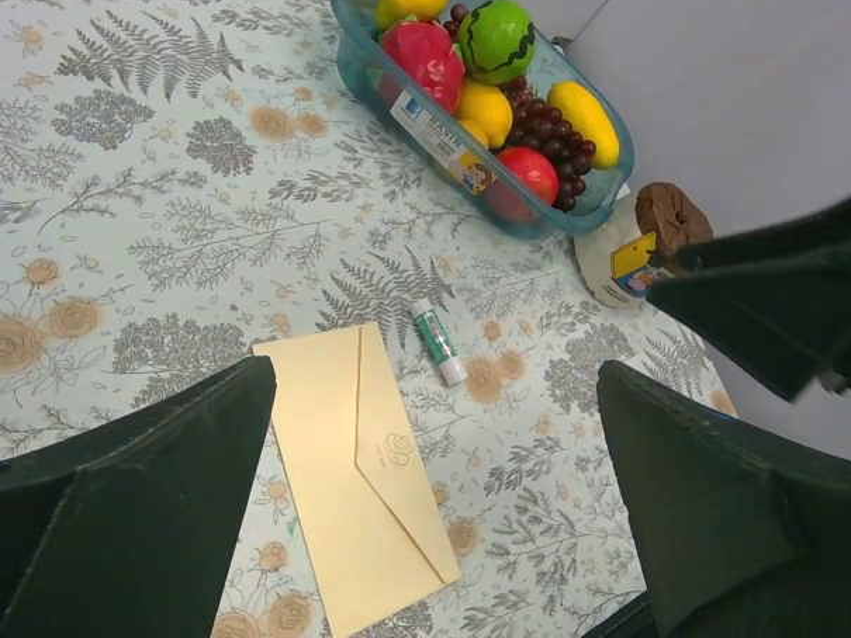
[request] How much more must the gripper move forward for its fingers to be level with the envelope in cm? Return JSON.
[reply] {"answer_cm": 8.0}
[request] How far forward along the gripper's axis does the small white cap at x=455, y=371 sit relative to the gripper's fingertips in cm? Return JSON.
[reply] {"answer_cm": 19.1}
[request] Say whether the glue stick is less than 80cm from the pincer tips. Return JSON.
[reply] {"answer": true}
[request] How should I move, left or right, to get my gripper in line with the envelope? Return JSON.
[reply] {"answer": "left"}
[request] Compared with the jaws, is the small white cap at x=455, y=371 on the left or the right? Return JSON.
[reply] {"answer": "right"}
